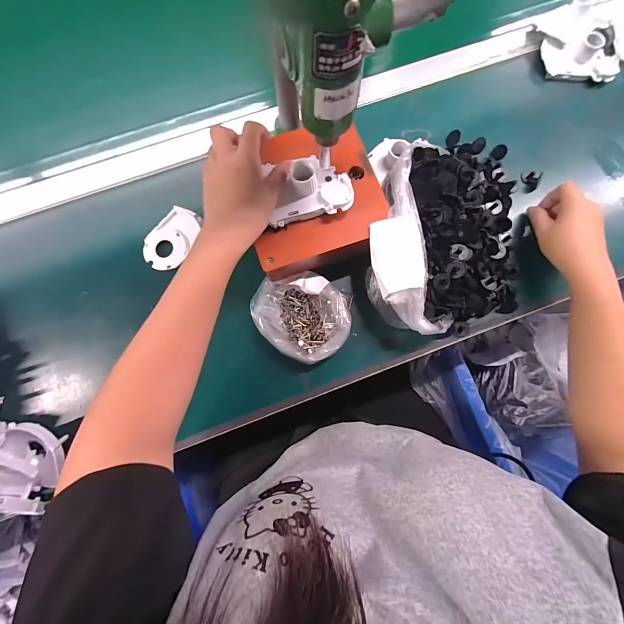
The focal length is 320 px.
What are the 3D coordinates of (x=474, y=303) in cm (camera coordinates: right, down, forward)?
(19.3, -1.1, 37.5)

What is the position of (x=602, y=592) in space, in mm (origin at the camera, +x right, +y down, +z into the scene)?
(157, 151, 175)

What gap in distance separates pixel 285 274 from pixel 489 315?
25.6 cm

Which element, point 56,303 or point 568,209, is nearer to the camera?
point 568,209

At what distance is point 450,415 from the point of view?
55.6 cm

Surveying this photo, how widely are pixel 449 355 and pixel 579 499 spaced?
28.2 cm

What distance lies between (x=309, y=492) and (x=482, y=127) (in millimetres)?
502

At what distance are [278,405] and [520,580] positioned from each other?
253mm

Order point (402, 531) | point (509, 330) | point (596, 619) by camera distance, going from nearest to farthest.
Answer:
point (596, 619)
point (402, 531)
point (509, 330)

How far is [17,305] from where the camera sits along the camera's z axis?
400 mm

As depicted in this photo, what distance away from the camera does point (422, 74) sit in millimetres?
443

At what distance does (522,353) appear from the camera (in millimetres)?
626

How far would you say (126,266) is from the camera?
0.42 metres

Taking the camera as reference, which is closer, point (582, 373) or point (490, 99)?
point (582, 373)

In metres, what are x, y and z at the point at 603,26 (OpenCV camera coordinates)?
(0.413, -0.403, 0.430)

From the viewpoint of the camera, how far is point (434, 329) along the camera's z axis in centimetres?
34.7

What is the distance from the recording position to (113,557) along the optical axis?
19.9cm

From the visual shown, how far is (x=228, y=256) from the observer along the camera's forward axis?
294mm

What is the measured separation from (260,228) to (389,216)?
14.0 cm

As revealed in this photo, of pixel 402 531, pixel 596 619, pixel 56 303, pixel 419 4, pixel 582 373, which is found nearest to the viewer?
pixel 596 619

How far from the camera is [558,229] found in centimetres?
35.2

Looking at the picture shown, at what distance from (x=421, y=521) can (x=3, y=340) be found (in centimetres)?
49.6

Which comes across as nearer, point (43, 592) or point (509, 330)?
point (43, 592)
